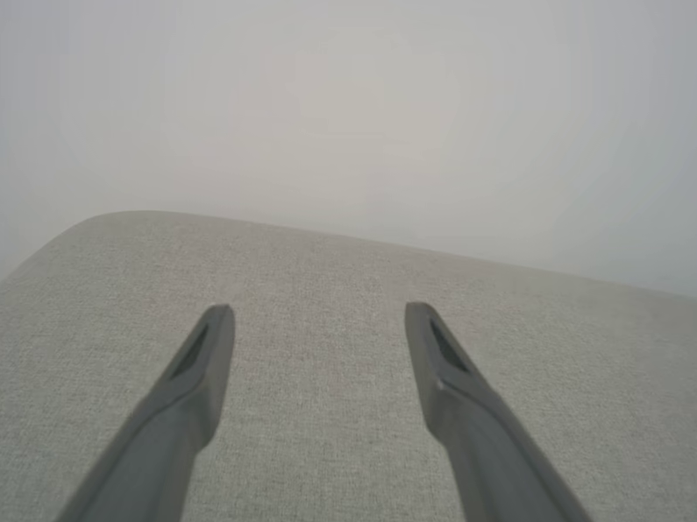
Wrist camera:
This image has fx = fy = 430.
The spot at pixel x=465, y=328 is how far from the camera?
1: 662 millimeters
2: 337 millimeters
3: 1298 millimeters
2: 337 millimeters
Tell me the distance from the viewpoint to the spot at pixel x=608, y=508.
1: 501 millimeters
2: 240 millimeters
2: 240 millimeters
Compute the depth of the spot at pixel x=23, y=373 in camera coordinates.
1: 153 millimeters
2: 91 millimeters
3: 255 millimeters
4: 55 millimeters
3: 255 millimeters
